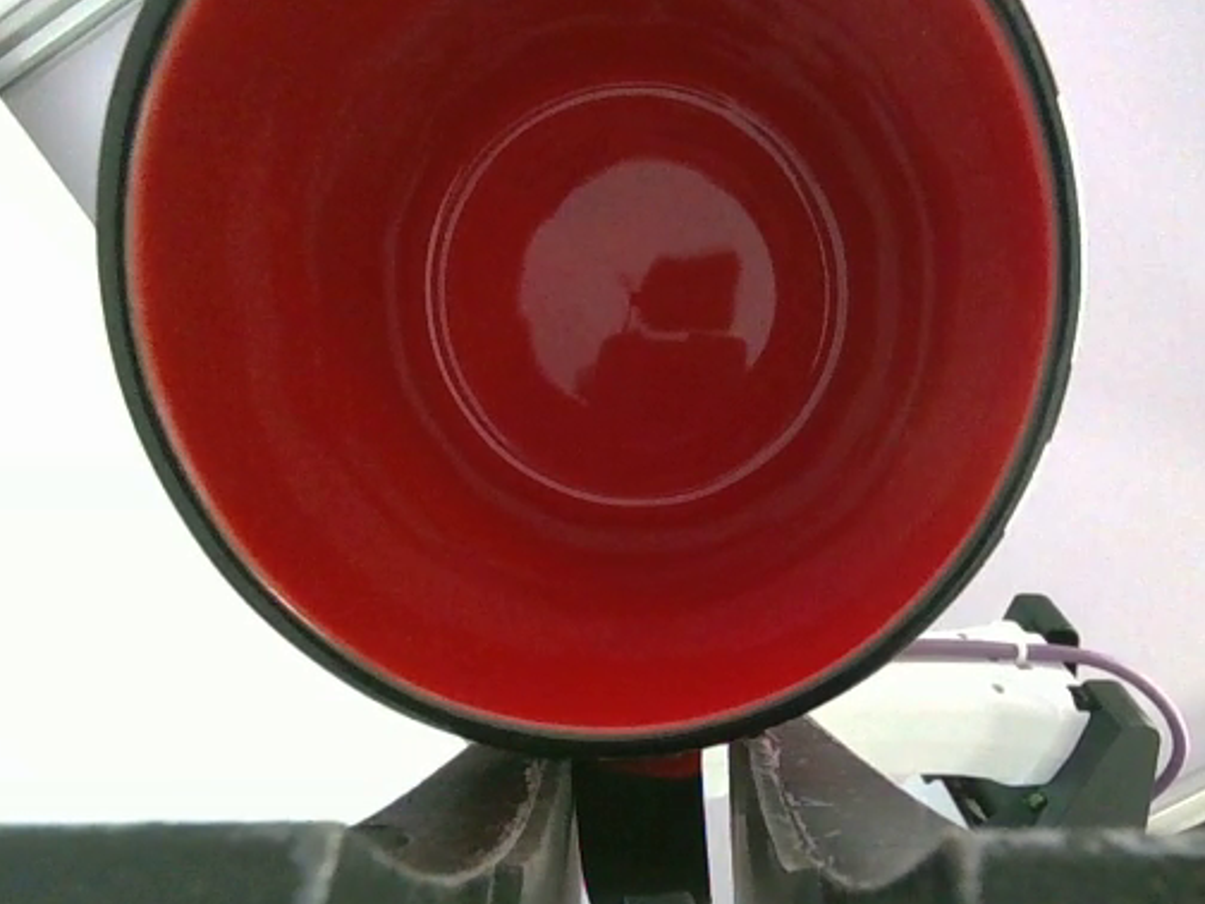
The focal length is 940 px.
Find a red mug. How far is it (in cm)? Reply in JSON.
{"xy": [591, 333], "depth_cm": 13.6}
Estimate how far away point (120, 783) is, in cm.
42.9
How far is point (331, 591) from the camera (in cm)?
9.4
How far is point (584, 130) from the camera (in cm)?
12.7
